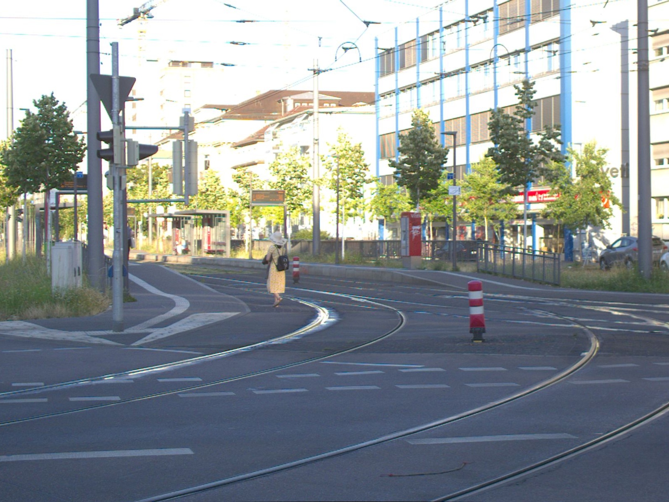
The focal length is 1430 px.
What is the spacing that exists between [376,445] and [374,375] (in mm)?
4762

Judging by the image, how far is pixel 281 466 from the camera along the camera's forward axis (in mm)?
9406

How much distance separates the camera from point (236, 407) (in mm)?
12574

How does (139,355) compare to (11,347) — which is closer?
(139,355)

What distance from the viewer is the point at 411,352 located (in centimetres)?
1785

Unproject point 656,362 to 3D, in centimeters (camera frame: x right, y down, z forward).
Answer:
(367, 126, 1630)

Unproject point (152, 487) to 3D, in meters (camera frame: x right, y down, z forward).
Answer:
(-1.11, 1.43, 8.74)

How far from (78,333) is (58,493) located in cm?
1346

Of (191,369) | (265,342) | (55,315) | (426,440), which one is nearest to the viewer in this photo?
(426,440)

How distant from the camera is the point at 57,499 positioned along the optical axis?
848 centimetres

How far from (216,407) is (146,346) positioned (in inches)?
264

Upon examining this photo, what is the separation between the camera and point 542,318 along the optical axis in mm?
24417

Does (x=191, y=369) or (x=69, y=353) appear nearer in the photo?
(x=191, y=369)

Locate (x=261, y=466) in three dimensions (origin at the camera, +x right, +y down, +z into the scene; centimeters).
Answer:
(-48, 141, 945)

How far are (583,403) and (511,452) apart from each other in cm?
291

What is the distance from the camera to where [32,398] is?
13441 millimetres

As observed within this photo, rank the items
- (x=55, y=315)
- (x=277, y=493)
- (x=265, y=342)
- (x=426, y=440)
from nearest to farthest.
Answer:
1. (x=277, y=493)
2. (x=426, y=440)
3. (x=265, y=342)
4. (x=55, y=315)

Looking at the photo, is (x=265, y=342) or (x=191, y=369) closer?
(x=191, y=369)

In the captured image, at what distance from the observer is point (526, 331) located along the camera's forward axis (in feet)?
68.9

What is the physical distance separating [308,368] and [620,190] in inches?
2279

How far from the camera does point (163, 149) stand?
2227 centimetres

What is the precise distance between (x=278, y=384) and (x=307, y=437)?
3.76m

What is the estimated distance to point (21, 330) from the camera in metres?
23.0
